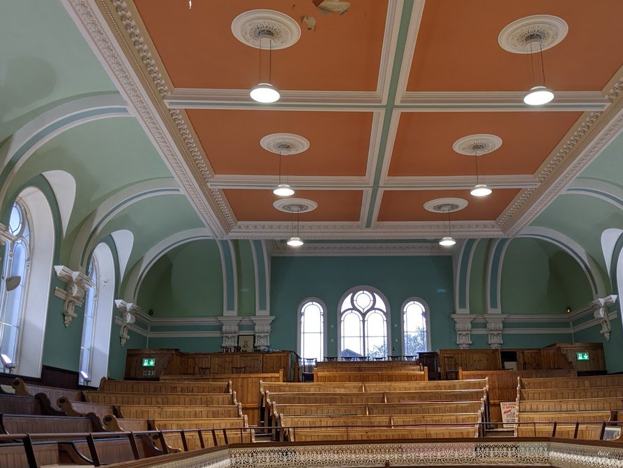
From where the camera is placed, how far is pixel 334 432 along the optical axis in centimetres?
1150

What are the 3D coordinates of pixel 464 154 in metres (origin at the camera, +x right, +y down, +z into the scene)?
(2.94, -1.52, 11.91)

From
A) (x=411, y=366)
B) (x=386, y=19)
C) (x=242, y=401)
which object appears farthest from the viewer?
(x=411, y=366)

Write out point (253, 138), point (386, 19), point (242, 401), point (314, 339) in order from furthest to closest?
point (314, 339) → point (242, 401) → point (253, 138) → point (386, 19)

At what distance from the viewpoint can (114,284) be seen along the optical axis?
16.8 metres

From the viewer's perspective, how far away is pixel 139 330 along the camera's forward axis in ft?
66.6

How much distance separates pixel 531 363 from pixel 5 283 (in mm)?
13268

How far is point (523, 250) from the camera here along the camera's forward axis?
21.4 meters

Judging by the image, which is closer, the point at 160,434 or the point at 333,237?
the point at 160,434

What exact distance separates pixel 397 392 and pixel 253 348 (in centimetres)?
821

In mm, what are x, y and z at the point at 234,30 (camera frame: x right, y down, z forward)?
(-965, -2573, 8059)

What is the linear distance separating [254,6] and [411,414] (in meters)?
7.88

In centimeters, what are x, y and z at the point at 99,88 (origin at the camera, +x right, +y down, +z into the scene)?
(-320, -221, 979)

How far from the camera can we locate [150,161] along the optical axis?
1287 cm

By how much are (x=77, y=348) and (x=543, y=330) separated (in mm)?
14878

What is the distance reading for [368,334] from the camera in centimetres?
2201

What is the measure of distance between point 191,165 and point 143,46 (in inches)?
155

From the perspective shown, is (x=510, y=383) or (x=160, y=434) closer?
(x=160, y=434)

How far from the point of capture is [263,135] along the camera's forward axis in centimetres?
1119

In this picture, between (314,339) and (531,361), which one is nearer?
(531,361)

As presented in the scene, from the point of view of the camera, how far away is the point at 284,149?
463 inches

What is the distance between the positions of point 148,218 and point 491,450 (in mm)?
10085

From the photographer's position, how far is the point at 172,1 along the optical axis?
7562mm
